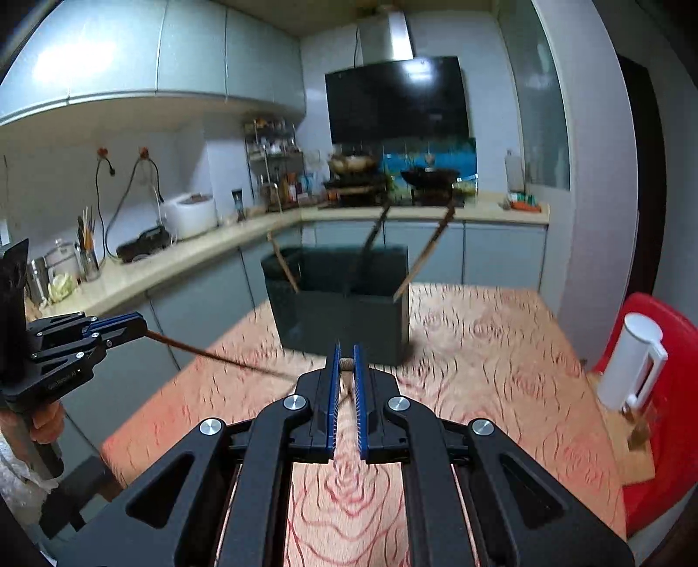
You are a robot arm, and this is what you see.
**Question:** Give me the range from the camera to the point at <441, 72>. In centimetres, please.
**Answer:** 110.1cm or so.

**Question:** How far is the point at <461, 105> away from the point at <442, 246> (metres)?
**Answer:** approx 0.876m

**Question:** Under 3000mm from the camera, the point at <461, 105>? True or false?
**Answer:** true

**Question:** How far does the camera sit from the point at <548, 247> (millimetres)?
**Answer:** Its depth is about 891mm.

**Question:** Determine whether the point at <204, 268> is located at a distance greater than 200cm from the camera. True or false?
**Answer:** false

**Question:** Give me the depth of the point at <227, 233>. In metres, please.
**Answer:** 1.036m from the camera.

